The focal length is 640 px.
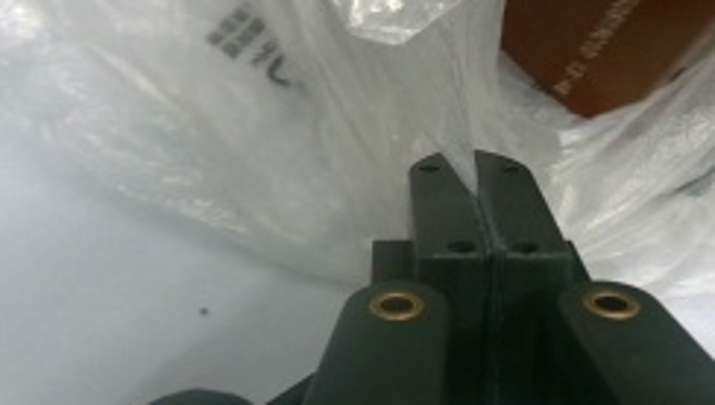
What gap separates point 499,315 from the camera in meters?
0.080

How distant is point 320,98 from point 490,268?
0.046 metres

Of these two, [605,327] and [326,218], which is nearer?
[605,327]

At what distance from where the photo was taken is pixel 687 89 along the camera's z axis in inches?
4.61

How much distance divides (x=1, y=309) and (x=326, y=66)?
6.5cm

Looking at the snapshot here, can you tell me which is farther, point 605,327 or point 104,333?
point 104,333

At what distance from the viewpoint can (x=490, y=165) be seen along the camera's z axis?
4.05 inches

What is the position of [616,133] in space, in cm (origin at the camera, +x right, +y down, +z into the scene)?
(4.9, -1.3, 11.6)

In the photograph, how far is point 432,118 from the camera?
10.9 centimetres

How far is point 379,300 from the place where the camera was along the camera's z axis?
76mm

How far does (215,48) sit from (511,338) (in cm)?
6.9

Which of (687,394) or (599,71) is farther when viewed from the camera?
(599,71)

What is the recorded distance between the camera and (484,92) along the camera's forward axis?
11.3cm

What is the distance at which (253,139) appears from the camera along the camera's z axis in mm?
107

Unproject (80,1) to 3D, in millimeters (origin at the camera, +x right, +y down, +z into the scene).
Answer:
(-45, -33, 110)

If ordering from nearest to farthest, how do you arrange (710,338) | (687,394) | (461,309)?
(687,394) < (461,309) < (710,338)

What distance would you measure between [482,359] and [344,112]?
0.049m

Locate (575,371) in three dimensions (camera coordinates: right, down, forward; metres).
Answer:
(0.024, 0.018, 0.066)

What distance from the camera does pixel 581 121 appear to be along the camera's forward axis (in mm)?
119

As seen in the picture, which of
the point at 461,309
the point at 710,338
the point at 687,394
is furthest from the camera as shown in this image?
the point at 710,338

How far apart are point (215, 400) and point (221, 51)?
0.217ft

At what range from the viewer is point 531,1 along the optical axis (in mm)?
109

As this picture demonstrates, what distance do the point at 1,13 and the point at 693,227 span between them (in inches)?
4.82
